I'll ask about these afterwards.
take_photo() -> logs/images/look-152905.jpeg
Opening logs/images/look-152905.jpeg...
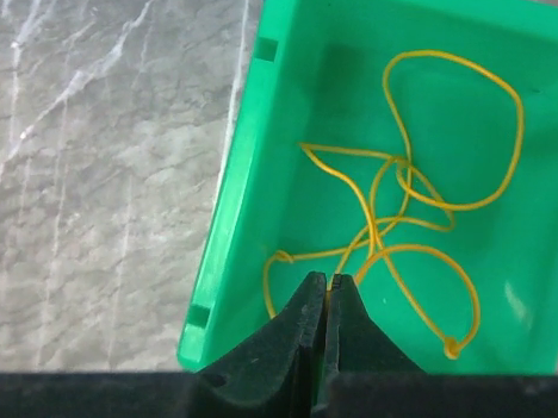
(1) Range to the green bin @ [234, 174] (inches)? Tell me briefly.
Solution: The depth is 6.7 inches.
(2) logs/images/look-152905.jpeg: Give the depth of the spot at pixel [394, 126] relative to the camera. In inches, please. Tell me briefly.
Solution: I'd estimate 9.2 inches.
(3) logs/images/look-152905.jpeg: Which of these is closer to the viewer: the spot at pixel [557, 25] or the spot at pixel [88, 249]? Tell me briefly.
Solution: Should be the spot at pixel [557, 25].
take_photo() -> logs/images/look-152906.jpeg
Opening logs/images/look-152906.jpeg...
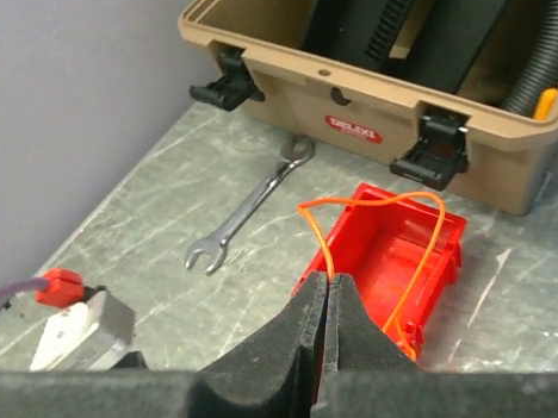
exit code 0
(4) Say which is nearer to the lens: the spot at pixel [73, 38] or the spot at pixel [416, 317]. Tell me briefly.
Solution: I'd say the spot at pixel [416, 317].
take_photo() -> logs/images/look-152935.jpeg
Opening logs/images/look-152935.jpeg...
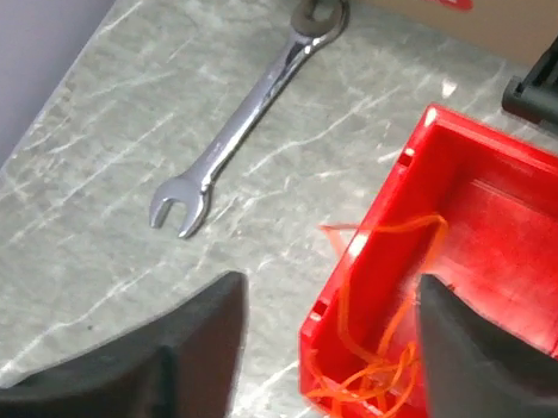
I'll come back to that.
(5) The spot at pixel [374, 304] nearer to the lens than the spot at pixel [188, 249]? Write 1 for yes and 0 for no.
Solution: 1
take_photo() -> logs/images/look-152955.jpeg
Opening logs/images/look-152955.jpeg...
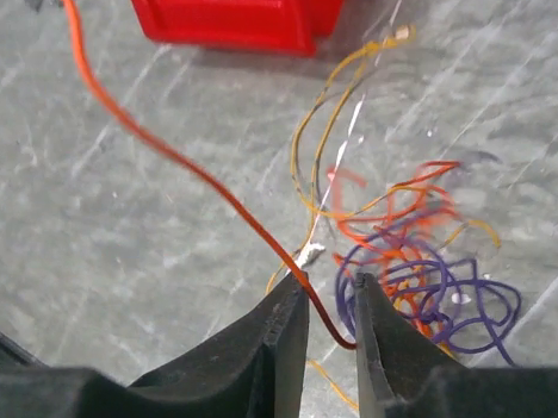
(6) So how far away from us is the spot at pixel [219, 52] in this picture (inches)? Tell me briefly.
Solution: I'd say 13.2 inches.
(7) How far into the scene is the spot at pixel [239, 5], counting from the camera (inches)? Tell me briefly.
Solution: That's 10.8 inches.
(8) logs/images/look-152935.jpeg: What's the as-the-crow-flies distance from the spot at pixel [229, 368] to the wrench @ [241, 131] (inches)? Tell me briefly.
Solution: It comes to 11.5 inches.
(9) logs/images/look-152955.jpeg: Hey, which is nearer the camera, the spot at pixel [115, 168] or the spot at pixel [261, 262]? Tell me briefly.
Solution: The closer one is the spot at pixel [261, 262].
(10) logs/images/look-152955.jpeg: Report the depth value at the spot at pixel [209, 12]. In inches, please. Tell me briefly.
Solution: That's 11.4 inches.
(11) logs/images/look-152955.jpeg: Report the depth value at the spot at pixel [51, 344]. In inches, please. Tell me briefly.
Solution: Roughly 13.9 inches from the viewpoint.
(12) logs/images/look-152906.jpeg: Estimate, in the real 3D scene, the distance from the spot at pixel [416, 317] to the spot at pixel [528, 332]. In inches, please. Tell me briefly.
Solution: Roughly 5.1 inches.
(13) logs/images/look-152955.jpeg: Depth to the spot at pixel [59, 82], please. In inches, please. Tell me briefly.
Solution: About 16.4 inches.
